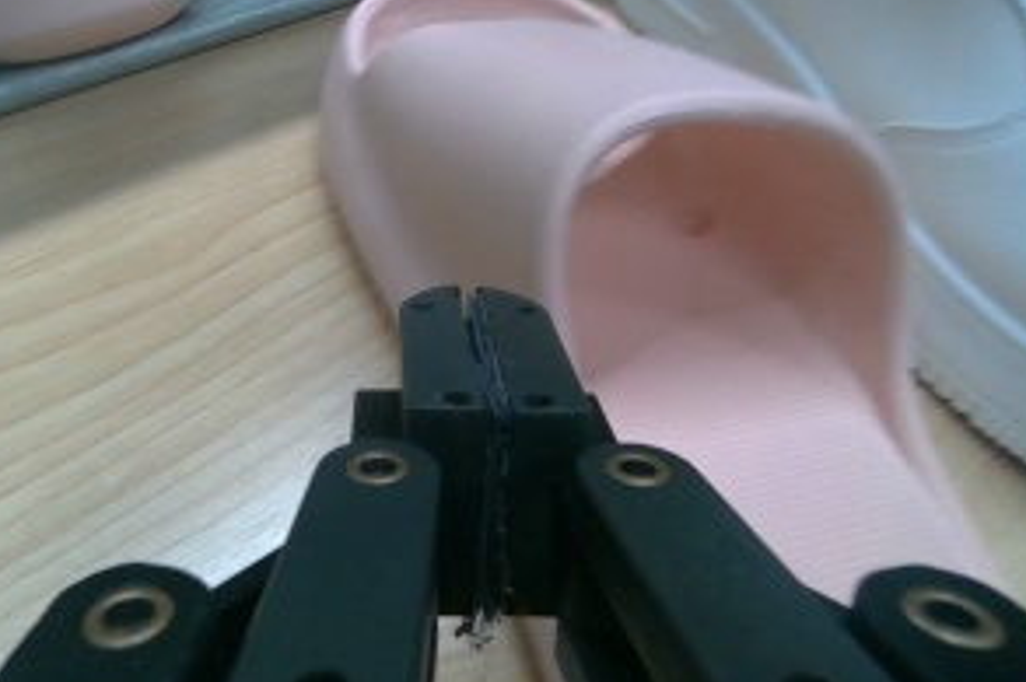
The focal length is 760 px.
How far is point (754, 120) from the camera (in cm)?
12.9
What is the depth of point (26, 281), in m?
0.191
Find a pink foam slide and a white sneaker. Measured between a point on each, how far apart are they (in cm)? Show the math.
Pink foam slide: pixel (569, 166), depth ≈ 12.4 cm
White sneaker: pixel (982, 43), depth ≈ 18.1 cm
Gap in the image plane ≈ 11.9 cm
Depth gap = 18.1 - 12.4 = 5.7 cm
Distance = sqrt(gap in the image plane^2 + depth gap^2) = sqrt(11.9^2 + 5.7^2) = 13.2 cm
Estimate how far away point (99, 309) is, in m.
0.189
